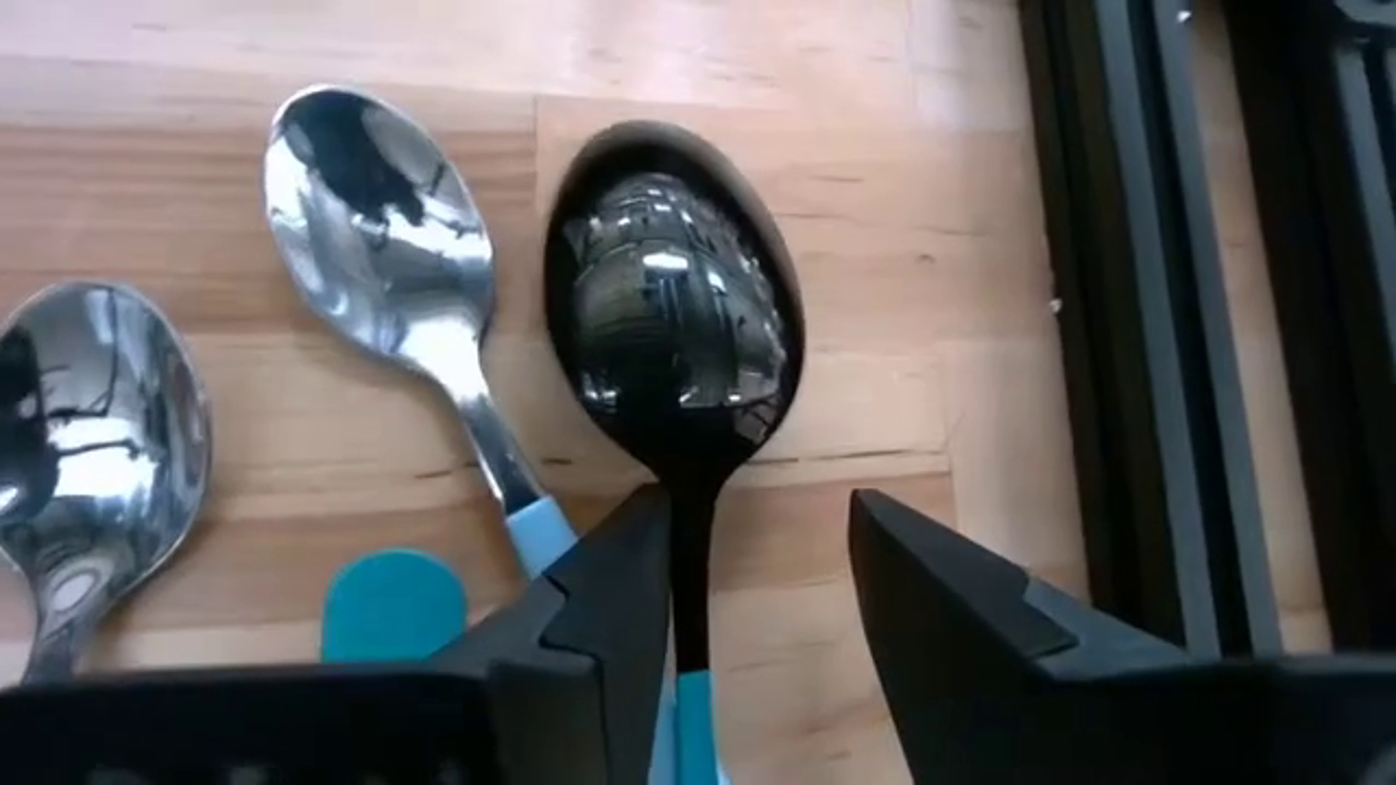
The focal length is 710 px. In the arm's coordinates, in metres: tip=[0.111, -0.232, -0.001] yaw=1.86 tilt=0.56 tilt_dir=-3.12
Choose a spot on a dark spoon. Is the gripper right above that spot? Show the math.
Dark spoon: at (677, 319)
Going straight down, the gripper lands at: (764, 511)
Offset right in the picture ~ -0.018 m
Offset up in the picture ~ 0.026 m
Picture right, in the arm's axes = (cos(yaw), sin(yaw)) = (cos(1.86), sin(1.86)) = (-0.285, 0.958)
Picture up, in the arm's axes = (-sin(yaw), cos(yaw)) = (-0.958, -0.285)
Move = offset right * picture right + offset up * picture up = -0.018 * (-0.285, 0.958) + 0.026 * (-0.958, -0.285) = (-0.020, -0.025) m
Goal = tip + move = (0.111, -0.232) + (-0.020, -0.025) = (0.091, -0.257) m
Distance to move = sqrt((-0.020)**2 + (-0.025)**2) = 0.032 m
Lined up (within 0.02 m)? 0.032 >= 0.02, so no
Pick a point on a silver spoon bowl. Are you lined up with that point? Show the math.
Silver spoon bowl: at (103, 411)
Going straight down, the gripper lands at: (764, 511)
Offset right in the picture ~ -0.095 m
Offset up in the picture ~ 0.013 m
Picture right, in the arm's axes = (cos(yaw), sin(yaw)) = (cos(1.86), sin(1.86)) = (-0.285, 0.958)
Picture up, in the arm's axes = (-sin(yaw), cos(yaw)) = (-0.958, -0.285)
Move = offset right * picture right + offset up * picture up = -0.095 * (-0.285, 0.958) + 0.013 * (-0.958, -0.285) = (0.015, -0.095) m
Goal = tip + move = (0.111, -0.232) + (0.015, -0.095) = (0.126, -0.327) m
Distance to move = sqrt(0.015**2 + (-0.095)**2) = 0.096 m
Lined up (within 0.02 m)? 0.096 >= 0.02, so no
